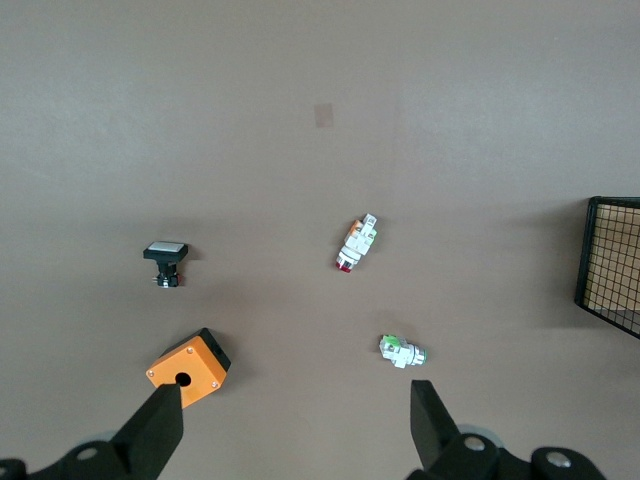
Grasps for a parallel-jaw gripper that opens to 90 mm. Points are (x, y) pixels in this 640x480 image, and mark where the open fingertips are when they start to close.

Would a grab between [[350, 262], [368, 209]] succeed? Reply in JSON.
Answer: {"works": false, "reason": "finger_hits_object"}

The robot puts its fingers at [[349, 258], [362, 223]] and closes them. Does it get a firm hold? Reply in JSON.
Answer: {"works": false, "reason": "too_narrow"}

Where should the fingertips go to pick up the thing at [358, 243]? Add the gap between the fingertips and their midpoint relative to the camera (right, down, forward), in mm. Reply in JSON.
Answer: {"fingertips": [[339, 232], [372, 249]], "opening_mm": 51, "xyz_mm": [45, -4, 532]}

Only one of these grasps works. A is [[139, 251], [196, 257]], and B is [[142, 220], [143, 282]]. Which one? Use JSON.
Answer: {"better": "A", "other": "slips"}

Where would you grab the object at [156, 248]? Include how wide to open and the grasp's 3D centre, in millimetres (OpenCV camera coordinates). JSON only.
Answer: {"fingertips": [[149, 237], [185, 288]], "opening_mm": 87, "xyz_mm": [-218, 27, 540]}

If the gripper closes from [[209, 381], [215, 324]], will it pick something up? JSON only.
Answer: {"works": false, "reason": "finger_hits_object"}

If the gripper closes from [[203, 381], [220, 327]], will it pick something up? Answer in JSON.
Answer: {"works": false, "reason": "finger_hits_object"}

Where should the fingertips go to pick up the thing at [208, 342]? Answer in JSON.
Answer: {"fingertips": [[188, 332], [226, 381]]}

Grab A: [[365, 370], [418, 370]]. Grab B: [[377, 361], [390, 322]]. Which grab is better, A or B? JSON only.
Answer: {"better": "B", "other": "misses"}

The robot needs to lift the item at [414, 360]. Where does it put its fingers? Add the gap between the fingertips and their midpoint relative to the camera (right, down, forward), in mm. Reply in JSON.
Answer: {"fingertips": [[374, 350], [428, 349]], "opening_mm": 79, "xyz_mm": [114, 154, 563]}

